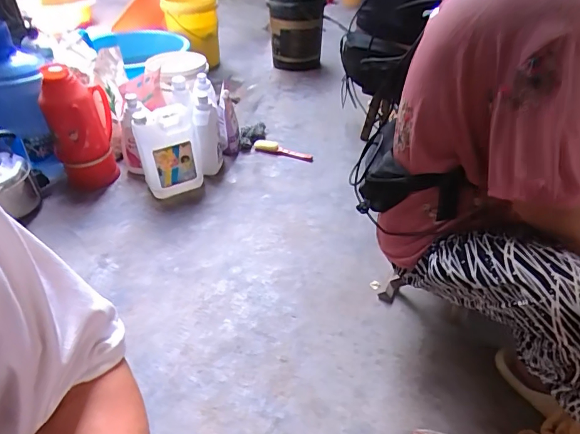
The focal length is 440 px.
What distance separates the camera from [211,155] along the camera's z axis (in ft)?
5.084

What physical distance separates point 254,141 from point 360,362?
1.055 m

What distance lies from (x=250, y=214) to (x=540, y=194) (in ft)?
3.146

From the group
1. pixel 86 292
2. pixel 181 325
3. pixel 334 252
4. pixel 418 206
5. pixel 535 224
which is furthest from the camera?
pixel 334 252

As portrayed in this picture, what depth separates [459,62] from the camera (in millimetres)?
623

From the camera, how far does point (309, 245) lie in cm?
125.8

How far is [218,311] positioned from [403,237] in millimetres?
493

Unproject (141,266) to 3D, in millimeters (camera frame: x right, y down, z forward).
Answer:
(-404, 135, 1197)

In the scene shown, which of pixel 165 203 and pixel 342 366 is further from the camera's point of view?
pixel 165 203

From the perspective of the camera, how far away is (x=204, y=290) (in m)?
1.113

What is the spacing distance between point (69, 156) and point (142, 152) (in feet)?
0.859

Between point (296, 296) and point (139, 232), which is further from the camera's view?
point (139, 232)

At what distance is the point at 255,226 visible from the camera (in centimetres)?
135.1

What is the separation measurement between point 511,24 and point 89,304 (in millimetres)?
556

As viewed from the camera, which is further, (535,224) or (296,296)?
(296,296)

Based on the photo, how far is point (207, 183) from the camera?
1558mm

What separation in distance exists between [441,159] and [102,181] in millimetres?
1206

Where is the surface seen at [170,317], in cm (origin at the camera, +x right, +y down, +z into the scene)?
(-28.7, 24.0, 105.3)

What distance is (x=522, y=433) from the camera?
795 mm

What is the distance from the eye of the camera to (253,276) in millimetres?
1162

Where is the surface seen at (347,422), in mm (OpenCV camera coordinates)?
(108, 389, 834)

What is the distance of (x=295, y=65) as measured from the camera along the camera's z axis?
8.027 ft

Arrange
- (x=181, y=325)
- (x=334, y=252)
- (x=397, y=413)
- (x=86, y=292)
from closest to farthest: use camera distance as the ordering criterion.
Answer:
(x=86, y=292)
(x=397, y=413)
(x=181, y=325)
(x=334, y=252)
